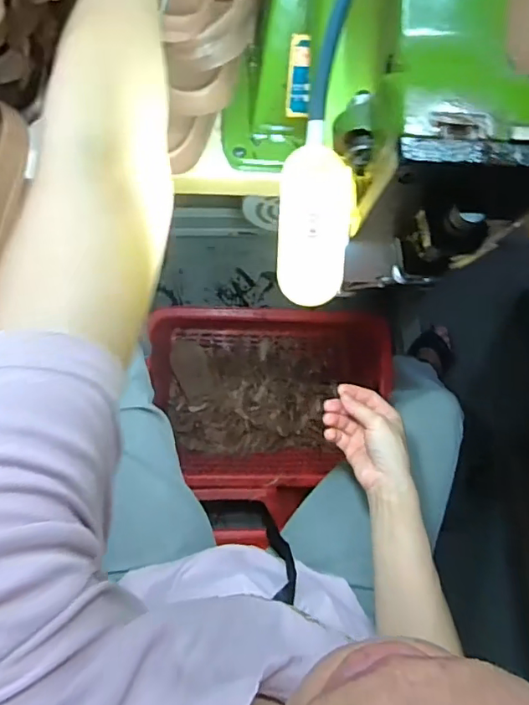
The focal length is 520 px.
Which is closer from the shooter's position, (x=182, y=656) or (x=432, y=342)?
(x=182, y=656)

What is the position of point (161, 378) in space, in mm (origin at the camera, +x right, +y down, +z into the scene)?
(-205, 53, 1043)

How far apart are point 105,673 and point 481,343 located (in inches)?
47.97

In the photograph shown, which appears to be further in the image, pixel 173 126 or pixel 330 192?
pixel 173 126

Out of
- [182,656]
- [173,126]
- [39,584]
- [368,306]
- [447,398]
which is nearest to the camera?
[39,584]

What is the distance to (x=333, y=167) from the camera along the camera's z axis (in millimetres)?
266

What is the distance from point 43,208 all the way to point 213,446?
93.8cm

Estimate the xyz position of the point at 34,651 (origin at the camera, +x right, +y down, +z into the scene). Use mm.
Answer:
(-79, 104, 180)

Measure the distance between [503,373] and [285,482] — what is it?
61.9cm

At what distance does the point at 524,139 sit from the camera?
0.208 m

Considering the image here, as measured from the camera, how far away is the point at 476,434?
4.110ft

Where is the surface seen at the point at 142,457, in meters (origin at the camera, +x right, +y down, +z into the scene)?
(-0.141, 0.122, 0.604)

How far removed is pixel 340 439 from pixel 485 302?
799mm

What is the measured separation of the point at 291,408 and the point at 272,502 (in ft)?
0.783

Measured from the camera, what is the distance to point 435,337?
1169mm

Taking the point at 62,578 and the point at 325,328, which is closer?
the point at 62,578

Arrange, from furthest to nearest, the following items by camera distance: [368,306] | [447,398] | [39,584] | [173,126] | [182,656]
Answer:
[368,306] → [447,398] → [173,126] → [182,656] → [39,584]

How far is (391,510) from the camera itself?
536 mm

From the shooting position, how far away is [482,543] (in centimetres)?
124.1

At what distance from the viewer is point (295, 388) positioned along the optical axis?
3.857 feet

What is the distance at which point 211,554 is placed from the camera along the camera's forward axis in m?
0.577

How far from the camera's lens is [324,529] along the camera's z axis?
669 millimetres

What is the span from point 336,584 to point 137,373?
335mm
